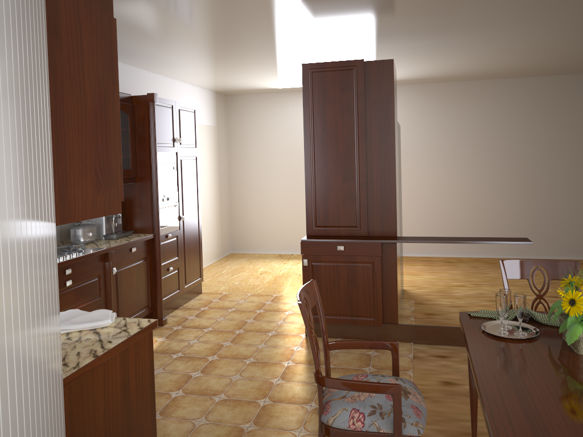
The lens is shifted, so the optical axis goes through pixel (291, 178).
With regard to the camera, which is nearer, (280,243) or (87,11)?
(87,11)

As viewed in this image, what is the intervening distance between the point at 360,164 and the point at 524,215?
155 inches

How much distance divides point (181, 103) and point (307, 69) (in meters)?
1.56

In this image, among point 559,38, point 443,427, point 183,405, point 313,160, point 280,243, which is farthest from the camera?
point 280,243

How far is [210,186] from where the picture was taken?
23.5 ft

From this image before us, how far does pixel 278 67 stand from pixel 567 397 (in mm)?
4628

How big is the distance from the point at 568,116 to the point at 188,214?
511cm

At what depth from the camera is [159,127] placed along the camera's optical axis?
4.58 meters

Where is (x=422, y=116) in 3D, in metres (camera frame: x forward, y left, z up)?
(7.12, -1.85, 0.87)

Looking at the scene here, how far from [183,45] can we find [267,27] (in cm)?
93

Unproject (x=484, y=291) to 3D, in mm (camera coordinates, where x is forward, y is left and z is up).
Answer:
(5249, -2016, -1183)

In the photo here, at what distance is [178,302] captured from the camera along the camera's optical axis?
4927mm

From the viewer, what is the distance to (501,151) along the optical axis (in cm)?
689

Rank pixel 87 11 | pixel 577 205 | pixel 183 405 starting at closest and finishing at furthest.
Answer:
1. pixel 87 11
2. pixel 183 405
3. pixel 577 205

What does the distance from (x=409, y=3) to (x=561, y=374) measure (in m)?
2.53

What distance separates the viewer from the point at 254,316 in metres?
4.62

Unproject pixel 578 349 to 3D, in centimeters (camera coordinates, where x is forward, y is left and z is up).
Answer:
(167, -96, -57)

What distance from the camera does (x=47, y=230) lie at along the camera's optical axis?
1225mm

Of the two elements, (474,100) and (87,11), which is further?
(474,100)

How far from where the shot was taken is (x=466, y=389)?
121 inches

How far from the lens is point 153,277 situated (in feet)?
14.5

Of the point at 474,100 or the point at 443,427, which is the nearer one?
the point at 443,427

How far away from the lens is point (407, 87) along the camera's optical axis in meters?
7.14
